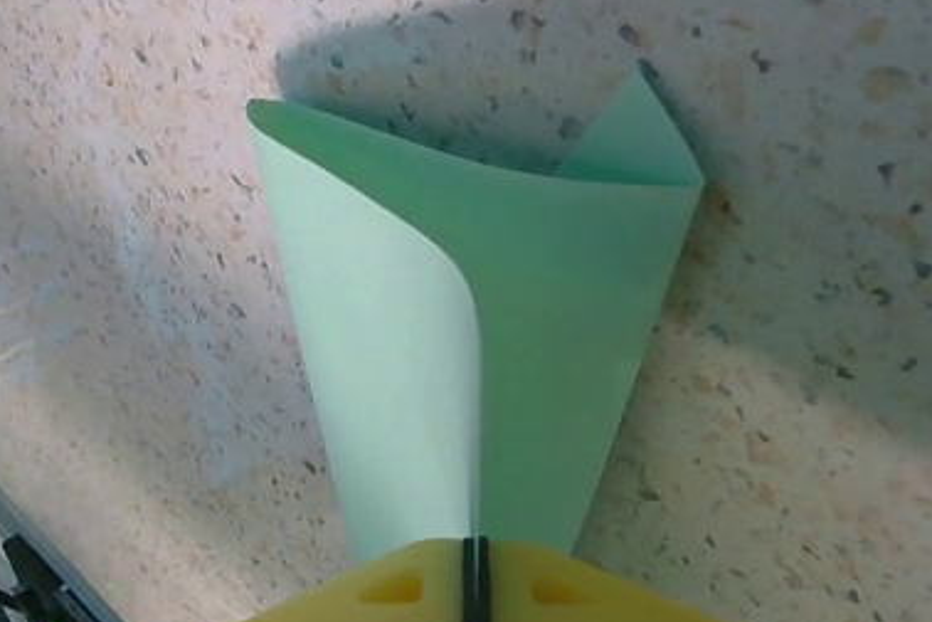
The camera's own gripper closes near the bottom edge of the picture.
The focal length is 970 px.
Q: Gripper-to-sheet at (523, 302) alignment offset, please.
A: 0.6 cm right, then 0.9 cm up
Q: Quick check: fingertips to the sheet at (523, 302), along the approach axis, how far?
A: 4.0 cm
